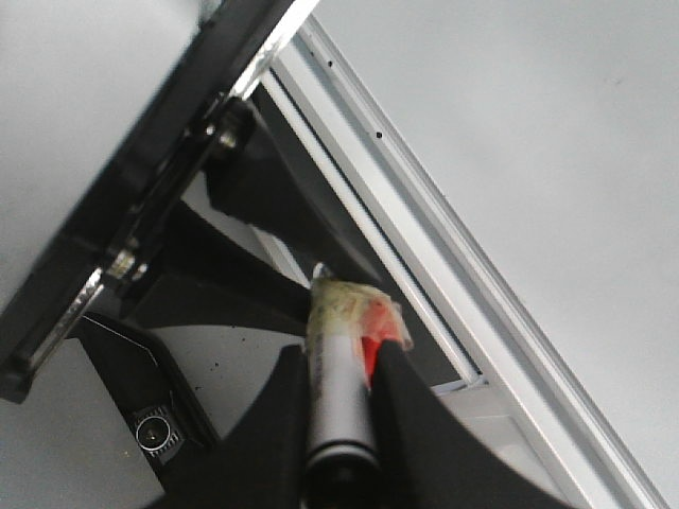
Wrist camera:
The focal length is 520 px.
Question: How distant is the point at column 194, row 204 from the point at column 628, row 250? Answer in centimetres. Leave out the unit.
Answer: 15

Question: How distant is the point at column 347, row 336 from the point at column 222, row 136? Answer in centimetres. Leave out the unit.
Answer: 5

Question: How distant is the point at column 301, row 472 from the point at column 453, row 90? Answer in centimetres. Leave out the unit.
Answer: 16

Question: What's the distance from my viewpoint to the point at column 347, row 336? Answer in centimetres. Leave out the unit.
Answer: 12

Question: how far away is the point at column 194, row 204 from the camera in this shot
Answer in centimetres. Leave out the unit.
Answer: 19

